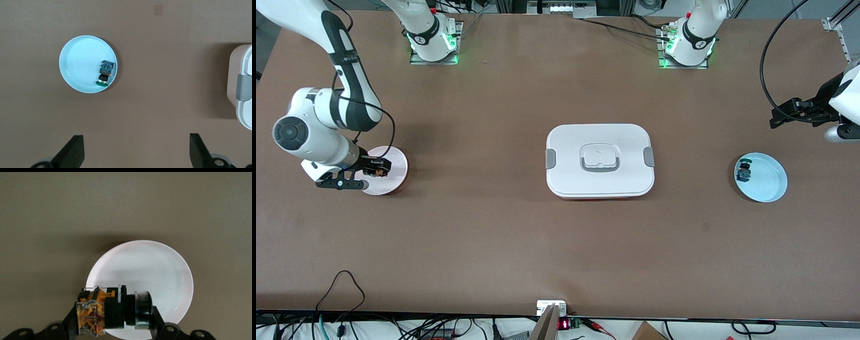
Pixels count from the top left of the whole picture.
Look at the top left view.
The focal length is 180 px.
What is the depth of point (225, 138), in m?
0.621
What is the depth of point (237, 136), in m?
0.619
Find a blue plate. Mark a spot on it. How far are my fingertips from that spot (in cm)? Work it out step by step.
Where the fingertips would meet: at (138, 136), depth ≈ 16.4 cm
Blue plate: at (78, 67), depth ≈ 57.9 cm
Forward = object depth - fingertip depth = 57.9 - 16.4 = 41.5 cm
Right of the fingertips ≈ -21.8 cm
Down from the fingertips ≈ -6.8 cm
Distance = √(forward² + right² + down²) = √(41.5² + (-21.8)² + (-6.8)²) = 47.4 cm
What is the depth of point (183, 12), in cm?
54.8
